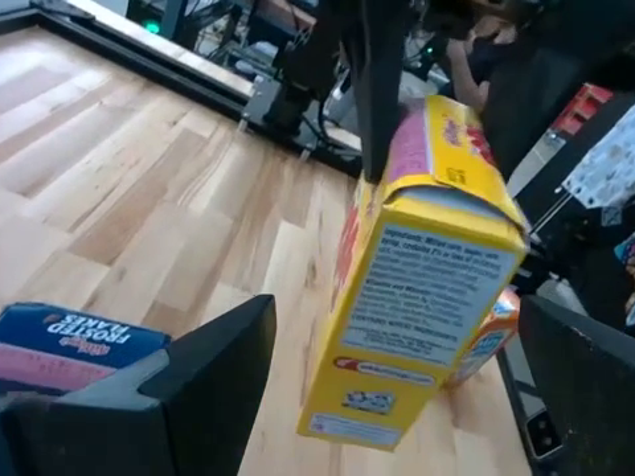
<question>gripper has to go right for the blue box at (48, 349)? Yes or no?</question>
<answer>No</answer>
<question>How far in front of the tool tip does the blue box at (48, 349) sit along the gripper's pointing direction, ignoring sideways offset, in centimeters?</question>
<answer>5.5 centimeters</answer>
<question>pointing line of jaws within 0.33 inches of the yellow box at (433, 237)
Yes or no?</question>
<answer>No</answer>
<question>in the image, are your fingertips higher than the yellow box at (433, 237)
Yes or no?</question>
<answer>No</answer>
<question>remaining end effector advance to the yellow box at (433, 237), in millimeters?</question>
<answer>6 millimeters</answer>
